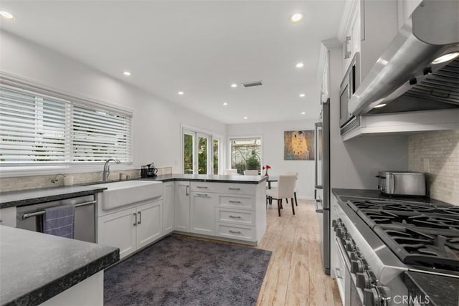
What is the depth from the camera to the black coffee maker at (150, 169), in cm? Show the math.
Opposite edges: (140, 170), (157, 170)
True size across the line of sight ~ 28.5 cm
Size in pixels = 157 - 140 = 17 px
Focal length ~ 210 px
Distance from the camera = focal length * true size / size in pixels = 210 * 28.5 / 17 = 352.1 cm
